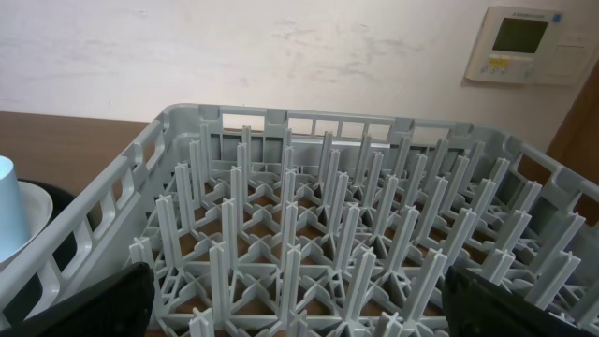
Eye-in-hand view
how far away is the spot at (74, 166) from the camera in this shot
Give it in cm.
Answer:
45.0
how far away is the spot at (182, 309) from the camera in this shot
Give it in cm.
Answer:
25.4
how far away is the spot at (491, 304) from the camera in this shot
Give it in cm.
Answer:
7.2
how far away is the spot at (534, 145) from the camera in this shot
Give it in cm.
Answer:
65.2
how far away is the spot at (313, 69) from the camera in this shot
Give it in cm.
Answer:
56.5
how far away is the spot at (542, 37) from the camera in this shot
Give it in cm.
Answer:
54.1
